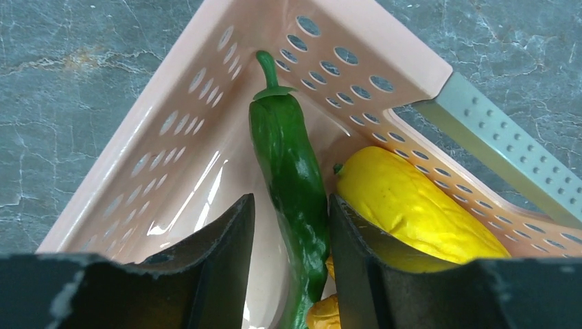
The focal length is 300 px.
Pixel (x=91, y=118) and the green pepper at (x=288, y=165) differ in depth, and the closer of them is the green pepper at (x=288, y=165).
Pixel (x=408, y=59) lies at roughly 0.08m from the camera.
The green pepper at (x=288, y=165) lies at a distance from pixel (x=156, y=229) of about 0.08m.
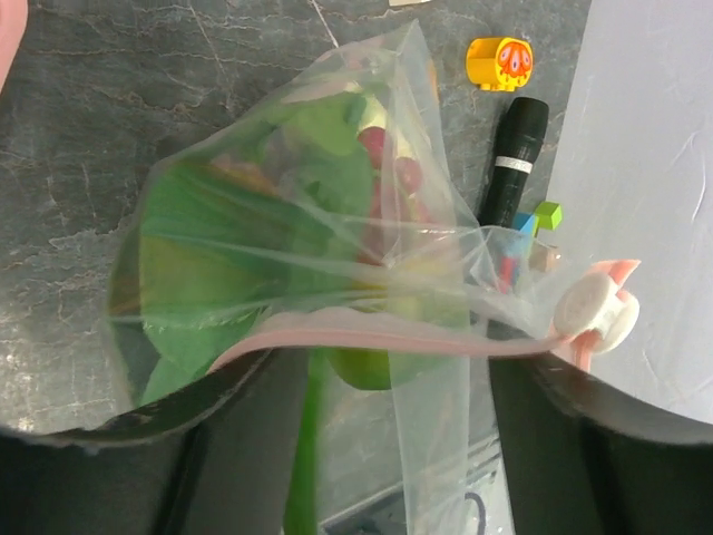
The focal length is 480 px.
Pixel (x=684, y=318) and pixel (x=565, y=421) differ in depth, and the closer of them is pixel (x=565, y=421).
Pixel (x=236, y=512) lies at roughly 0.08m from the camera.
Pixel (x=19, y=99) lies at a distance from pixel (x=236, y=512) of about 0.22m.
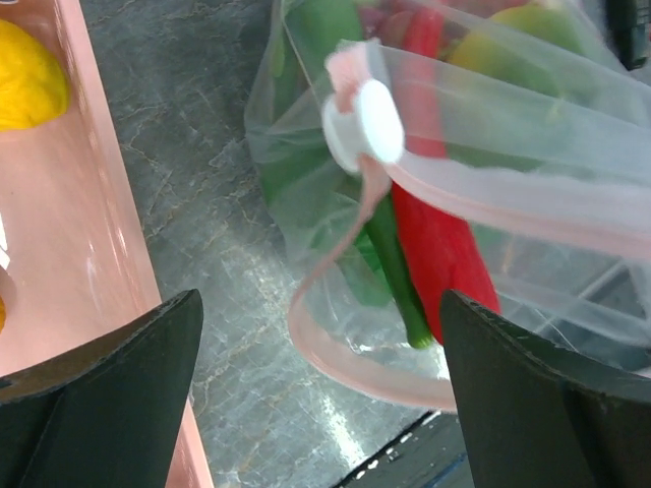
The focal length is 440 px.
Pixel (x=70, y=442) and the pink slotted plastic basket at (x=107, y=234) differ in depth, and the closer of them is pixel (x=70, y=442).
Pixel (x=572, y=308) lies at roughly 0.41m from the camera.
Pixel (x=70, y=442) lies at a distance from pixel (x=572, y=308) of about 0.43m.
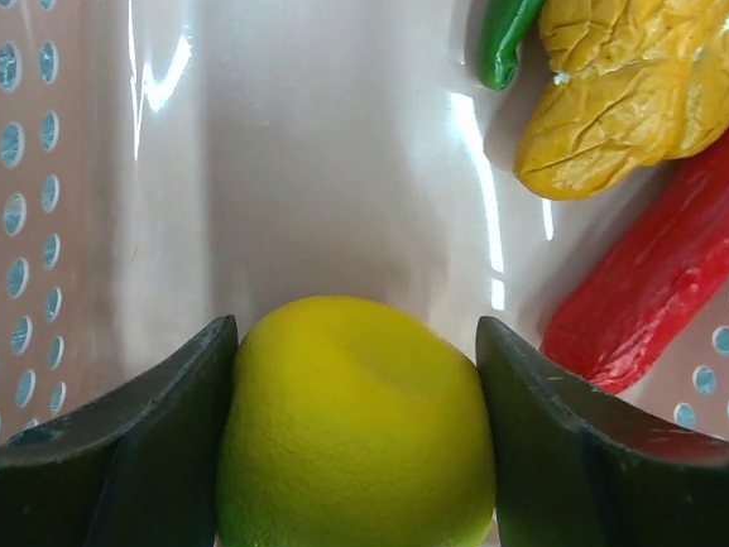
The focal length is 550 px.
Pixel (x=618, y=267) and the yellow-green mango at (x=355, y=451) differ in depth, and the closer of them is the yellow-green mango at (x=355, y=451).
The red chili at (x=709, y=224) lies at roughly 0.15m from the camera.
The yellow-green mango at (x=355, y=451) lies at a distance from pixel (x=618, y=267) of about 0.10m.
